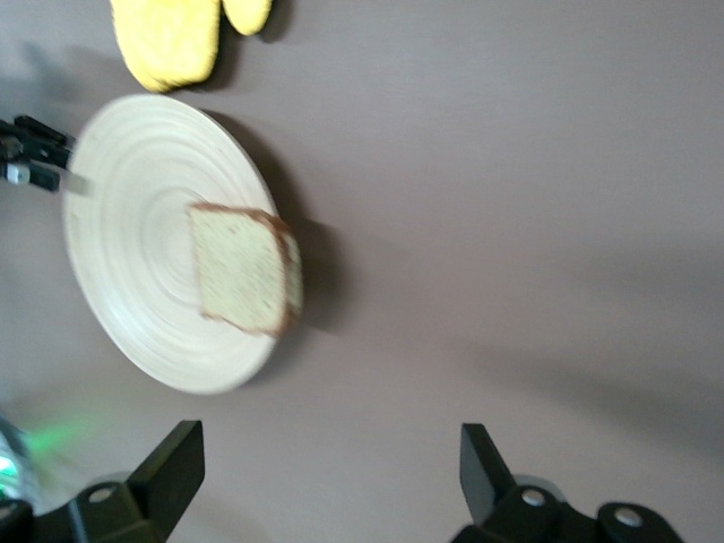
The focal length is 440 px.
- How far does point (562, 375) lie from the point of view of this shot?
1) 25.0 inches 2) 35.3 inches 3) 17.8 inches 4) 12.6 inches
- 4
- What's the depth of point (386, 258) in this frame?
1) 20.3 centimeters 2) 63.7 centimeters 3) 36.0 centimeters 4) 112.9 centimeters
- 3
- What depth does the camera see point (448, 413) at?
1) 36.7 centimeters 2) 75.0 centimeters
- 1
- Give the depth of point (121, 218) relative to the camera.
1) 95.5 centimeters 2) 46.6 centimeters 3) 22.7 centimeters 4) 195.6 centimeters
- 2
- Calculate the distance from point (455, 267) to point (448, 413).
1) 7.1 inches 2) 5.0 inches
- 2
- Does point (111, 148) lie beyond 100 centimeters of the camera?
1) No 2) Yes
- 1
